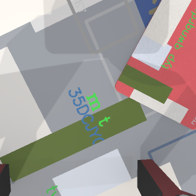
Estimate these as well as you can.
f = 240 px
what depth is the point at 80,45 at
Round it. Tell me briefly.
Around 12 centimetres.

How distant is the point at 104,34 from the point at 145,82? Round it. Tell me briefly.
3 centimetres or so.

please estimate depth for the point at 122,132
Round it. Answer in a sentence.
The point at 122,132 sits about 14 centimetres away.

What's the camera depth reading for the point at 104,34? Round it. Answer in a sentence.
It's 12 centimetres away.

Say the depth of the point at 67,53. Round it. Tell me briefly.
Looks like 12 centimetres.

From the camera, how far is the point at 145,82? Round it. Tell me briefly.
Around 13 centimetres.

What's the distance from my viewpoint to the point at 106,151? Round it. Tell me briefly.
Roughly 14 centimetres.

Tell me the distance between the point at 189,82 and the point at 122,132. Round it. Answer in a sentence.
The distance is about 5 centimetres.

